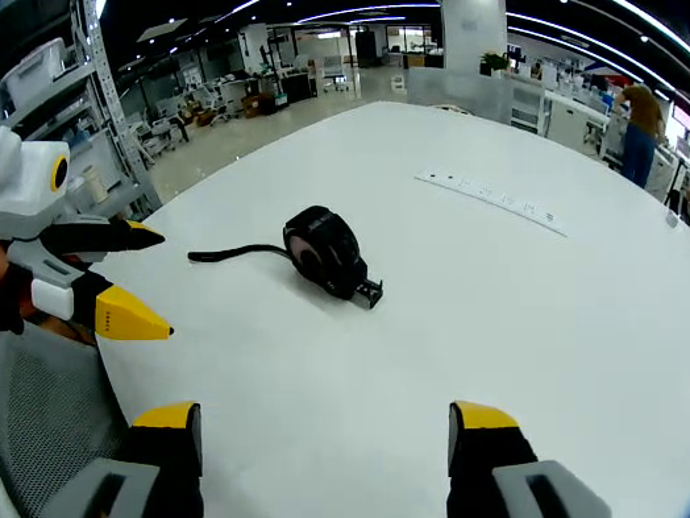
Could you tell me how far apart the spot at pixel (198, 157) and the spot at pixel (185, 70) really are? In metres, please. Roughly is fine.
=> 3.0 meters.
How far does the spot at pixel (282, 135) lie from the point of view of this shot? In metres, please. Roughly is fine.
=> 3.1 meters.
How far away does the spot at pixel (362, 71) sit from the point where this was shot? In metres, please. Roughly is fine.
=> 5.2 meters.
Checking: how far is the spot at pixel (206, 128) from the spot at pixel (282, 135)? In metres, please. Roughly is fine.
=> 2.2 meters.
